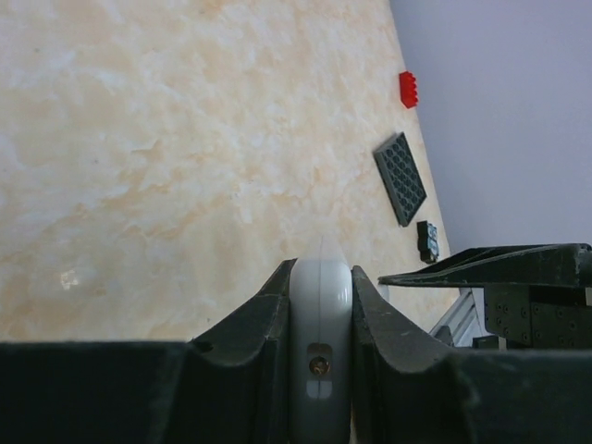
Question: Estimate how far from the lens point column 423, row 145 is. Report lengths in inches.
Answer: around 31.7 inches

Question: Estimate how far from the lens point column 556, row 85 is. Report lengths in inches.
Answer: around 28.1 inches

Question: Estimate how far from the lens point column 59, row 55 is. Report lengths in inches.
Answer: around 10.3 inches

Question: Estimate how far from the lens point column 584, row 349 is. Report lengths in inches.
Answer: around 7.5 inches

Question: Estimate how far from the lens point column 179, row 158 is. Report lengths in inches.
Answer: around 12.7 inches

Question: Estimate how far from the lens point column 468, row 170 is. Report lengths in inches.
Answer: around 32.6 inches

